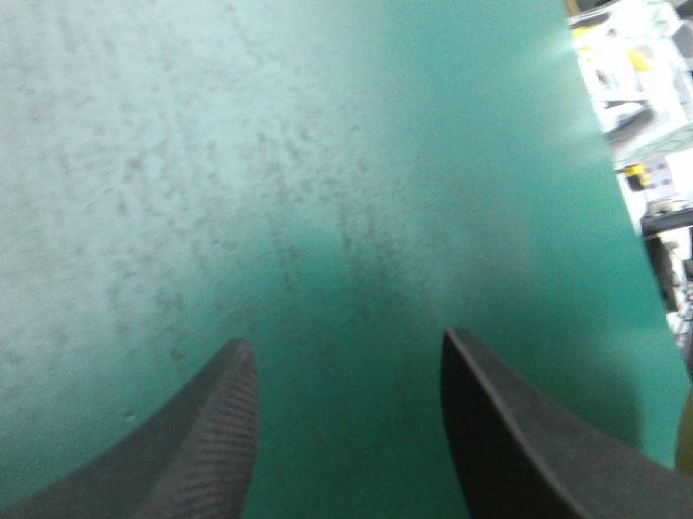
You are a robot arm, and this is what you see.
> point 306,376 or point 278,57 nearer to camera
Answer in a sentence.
That's point 306,376.
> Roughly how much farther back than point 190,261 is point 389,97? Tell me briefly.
5.9 inches farther.
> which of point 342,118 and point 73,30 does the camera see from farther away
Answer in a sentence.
Point 342,118 is deeper.
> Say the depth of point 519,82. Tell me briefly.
22.8 inches, roughly.
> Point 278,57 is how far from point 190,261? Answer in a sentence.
I get 5.3 inches.
